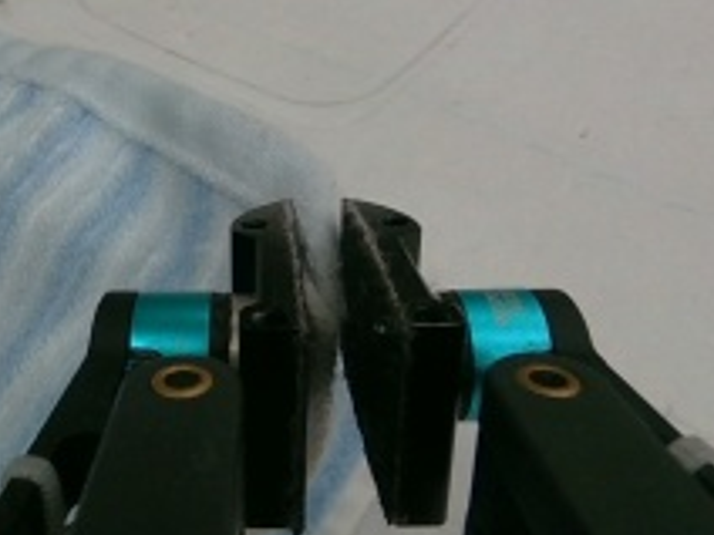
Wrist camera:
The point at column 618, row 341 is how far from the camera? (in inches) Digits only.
7.1

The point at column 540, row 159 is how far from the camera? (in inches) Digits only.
8.6

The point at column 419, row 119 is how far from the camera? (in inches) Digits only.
9.0

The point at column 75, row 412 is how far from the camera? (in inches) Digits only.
2.7

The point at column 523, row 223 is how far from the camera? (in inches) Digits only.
8.0

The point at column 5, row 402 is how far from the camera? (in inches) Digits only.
5.8

